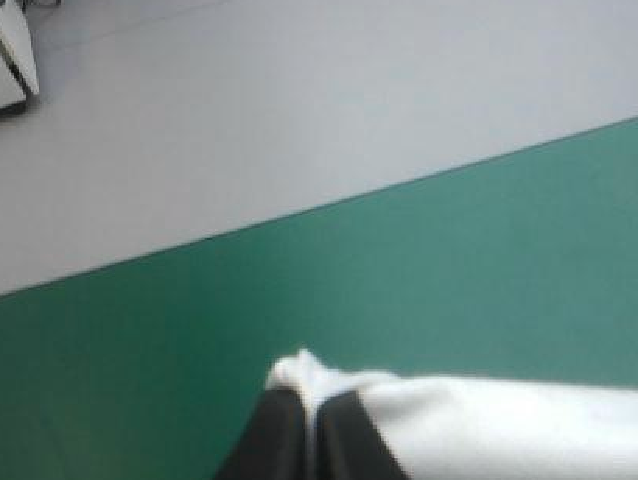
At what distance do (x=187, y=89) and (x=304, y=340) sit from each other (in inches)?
38.53

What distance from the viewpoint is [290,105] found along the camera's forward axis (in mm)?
1404

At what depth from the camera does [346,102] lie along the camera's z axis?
4.521 feet

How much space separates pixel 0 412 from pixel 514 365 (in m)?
0.41

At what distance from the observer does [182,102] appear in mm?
1467

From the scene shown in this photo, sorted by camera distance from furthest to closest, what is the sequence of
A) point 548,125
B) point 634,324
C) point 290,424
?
point 548,125, point 634,324, point 290,424

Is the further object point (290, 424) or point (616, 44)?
point (616, 44)

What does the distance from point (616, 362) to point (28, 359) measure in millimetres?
468

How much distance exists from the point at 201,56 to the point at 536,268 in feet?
3.54

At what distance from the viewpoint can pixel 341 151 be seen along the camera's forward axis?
1.31 m

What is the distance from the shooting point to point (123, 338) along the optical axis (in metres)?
0.65

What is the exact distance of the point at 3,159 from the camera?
1.47 m

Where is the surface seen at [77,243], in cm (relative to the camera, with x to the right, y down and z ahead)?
(-41.0, 0.7, 130.2)

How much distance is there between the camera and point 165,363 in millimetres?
621

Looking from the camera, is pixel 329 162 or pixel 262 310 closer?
pixel 262 310

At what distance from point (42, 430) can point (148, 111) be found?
3.140ft

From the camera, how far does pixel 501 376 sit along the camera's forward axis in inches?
22.26

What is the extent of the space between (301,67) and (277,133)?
16.7 cm

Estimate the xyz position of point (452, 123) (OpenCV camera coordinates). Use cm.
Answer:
(22.3, -19.5, 129.3)

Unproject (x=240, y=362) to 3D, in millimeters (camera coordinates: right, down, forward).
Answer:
(-63, 97, 611)

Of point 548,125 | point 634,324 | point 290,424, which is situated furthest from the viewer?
point 548,125

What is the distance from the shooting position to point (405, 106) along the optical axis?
1340 mm

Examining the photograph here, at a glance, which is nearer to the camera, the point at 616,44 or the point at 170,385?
the point at 170,385
